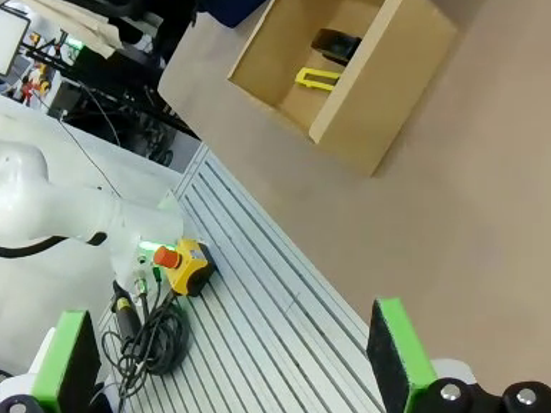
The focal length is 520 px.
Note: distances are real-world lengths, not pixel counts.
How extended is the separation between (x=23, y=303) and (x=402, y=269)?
2.192 m

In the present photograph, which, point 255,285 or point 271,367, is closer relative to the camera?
point 271,367

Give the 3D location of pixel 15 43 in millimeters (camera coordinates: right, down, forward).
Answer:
(-753, -469, 1319)

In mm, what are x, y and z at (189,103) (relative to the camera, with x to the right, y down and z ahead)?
(-159, -192, 943)

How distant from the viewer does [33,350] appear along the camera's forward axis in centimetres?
234.8

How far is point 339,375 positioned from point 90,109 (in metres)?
2.984

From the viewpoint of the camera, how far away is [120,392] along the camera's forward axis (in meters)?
1.047

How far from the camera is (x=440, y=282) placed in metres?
0.431

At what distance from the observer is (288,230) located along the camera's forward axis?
0.609 m

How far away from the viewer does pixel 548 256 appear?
0.359m

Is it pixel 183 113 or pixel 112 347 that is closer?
pixel 183 113

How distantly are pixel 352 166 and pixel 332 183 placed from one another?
3.3cm

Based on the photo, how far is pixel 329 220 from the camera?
0.562m

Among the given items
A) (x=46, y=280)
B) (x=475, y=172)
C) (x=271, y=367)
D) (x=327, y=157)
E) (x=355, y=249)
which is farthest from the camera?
(x=46, y=280)

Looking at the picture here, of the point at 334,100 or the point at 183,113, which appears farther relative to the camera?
the point at 183,113

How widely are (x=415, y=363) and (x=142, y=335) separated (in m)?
0.967

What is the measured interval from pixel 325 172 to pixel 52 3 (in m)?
1.680

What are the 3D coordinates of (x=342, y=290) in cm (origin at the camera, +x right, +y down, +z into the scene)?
(6.8, 8.5, 51.4)

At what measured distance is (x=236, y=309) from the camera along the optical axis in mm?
860

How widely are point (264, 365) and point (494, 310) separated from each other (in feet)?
1.474

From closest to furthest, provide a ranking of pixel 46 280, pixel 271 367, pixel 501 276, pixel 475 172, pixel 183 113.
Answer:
pixel 501 276, pixel 475 172, pixel 271 367, pixel 183 113, pixel 46 280

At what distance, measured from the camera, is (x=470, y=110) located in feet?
1.503

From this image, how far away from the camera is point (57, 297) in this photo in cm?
227.2
